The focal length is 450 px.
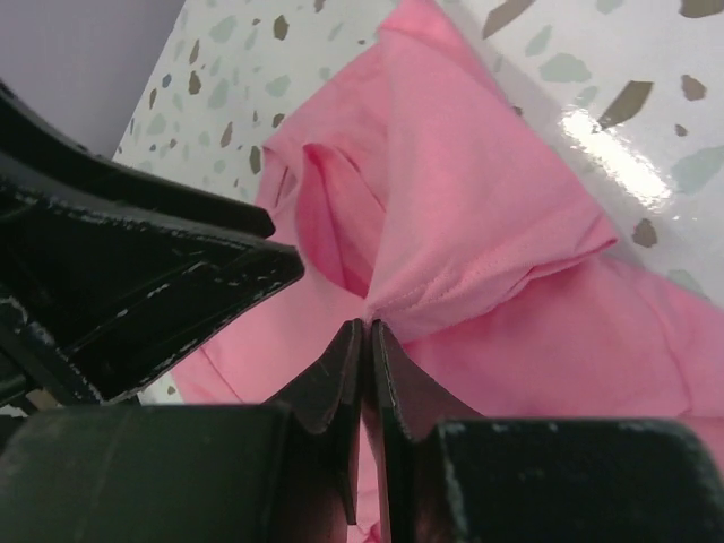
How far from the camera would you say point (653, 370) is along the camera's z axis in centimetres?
15.9

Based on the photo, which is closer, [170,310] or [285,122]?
[170,310]

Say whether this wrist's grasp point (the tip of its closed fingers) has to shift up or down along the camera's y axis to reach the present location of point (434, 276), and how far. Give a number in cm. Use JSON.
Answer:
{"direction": "up", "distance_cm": 1.9}

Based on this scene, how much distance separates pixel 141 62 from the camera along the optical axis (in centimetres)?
42.1

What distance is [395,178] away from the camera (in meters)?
0.183

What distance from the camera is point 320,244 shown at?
0.247 metres

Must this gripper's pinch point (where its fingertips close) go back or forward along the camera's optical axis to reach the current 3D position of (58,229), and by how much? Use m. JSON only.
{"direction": "back", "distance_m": 0.027}

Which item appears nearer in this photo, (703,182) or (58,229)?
(58,229)

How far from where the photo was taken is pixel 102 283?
13.5 centimetres

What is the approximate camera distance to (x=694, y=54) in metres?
0.165

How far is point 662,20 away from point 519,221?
0.098 meters

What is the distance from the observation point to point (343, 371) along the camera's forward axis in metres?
0.098

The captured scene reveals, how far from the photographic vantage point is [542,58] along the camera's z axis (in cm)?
19.8

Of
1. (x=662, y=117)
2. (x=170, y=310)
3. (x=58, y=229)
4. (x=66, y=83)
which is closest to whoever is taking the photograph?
(x=58, y=229)

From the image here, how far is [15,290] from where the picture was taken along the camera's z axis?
11.8 centimetres

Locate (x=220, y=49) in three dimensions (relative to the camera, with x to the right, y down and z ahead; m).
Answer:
(-0.119, -0.181, 0.348)

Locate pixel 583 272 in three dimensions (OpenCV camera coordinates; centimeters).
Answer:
(8.3, -0.3, 17.4)

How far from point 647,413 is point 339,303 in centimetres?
14.4

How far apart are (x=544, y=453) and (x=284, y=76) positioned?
0.316 metres

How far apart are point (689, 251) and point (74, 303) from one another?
0.693 ft

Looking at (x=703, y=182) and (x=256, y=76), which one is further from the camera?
(x=256, y=76)

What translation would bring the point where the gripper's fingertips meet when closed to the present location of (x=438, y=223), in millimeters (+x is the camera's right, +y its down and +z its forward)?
(26, -38, 14)

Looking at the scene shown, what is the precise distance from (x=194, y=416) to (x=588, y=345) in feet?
0.556

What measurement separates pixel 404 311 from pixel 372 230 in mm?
97

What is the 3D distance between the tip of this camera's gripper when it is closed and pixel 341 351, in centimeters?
3.7

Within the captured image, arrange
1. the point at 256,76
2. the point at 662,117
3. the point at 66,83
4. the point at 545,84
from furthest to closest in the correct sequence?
the point at 66,83 → the point at 256,76 → the point at 545,84 → the point at 662,117

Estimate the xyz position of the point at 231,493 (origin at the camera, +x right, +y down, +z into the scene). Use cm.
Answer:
(-1.0, 1.5, 3.0)
